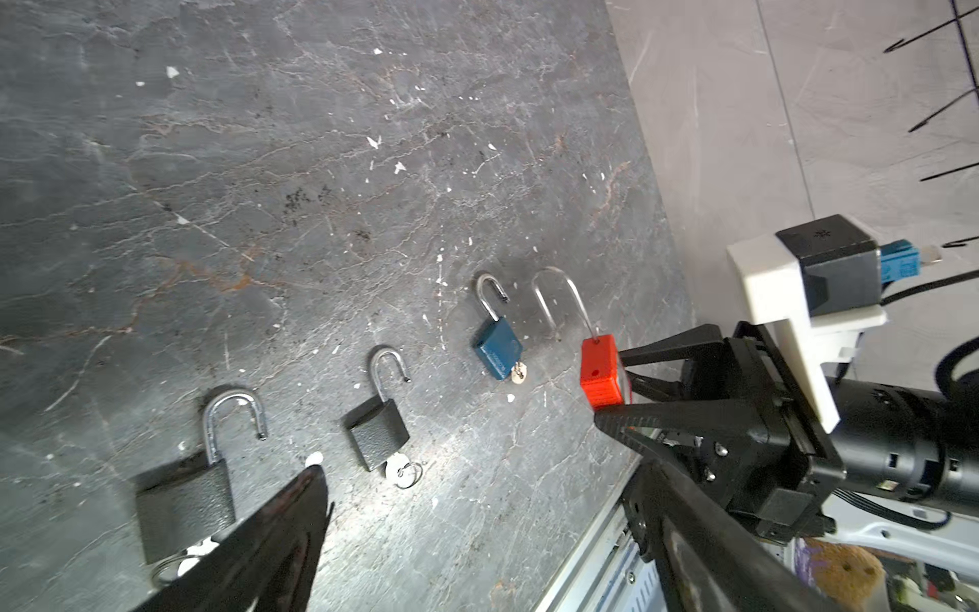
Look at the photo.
The gap from the gripper tips to the key at <399, 472> is around 15.6 centimetres.
